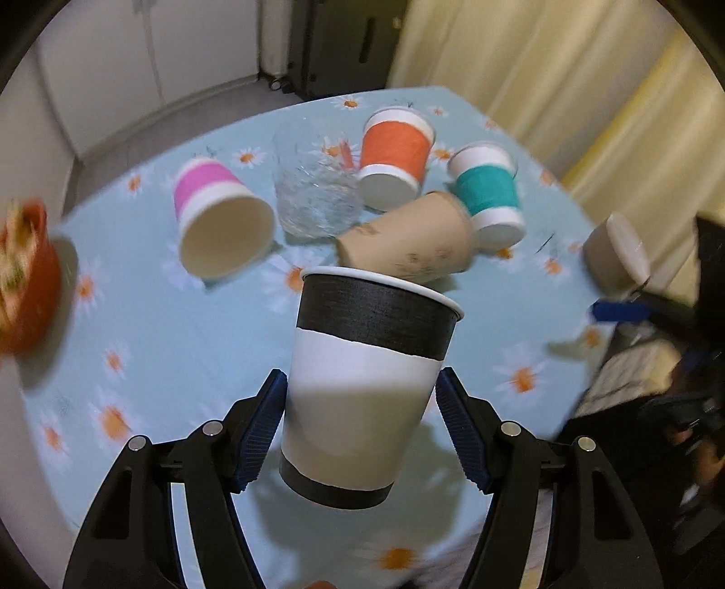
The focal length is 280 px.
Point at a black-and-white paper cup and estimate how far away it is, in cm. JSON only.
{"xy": [374, 336], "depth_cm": 9.2}
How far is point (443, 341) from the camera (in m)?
0.104
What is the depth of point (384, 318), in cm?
9.2
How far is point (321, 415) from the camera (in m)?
0.094
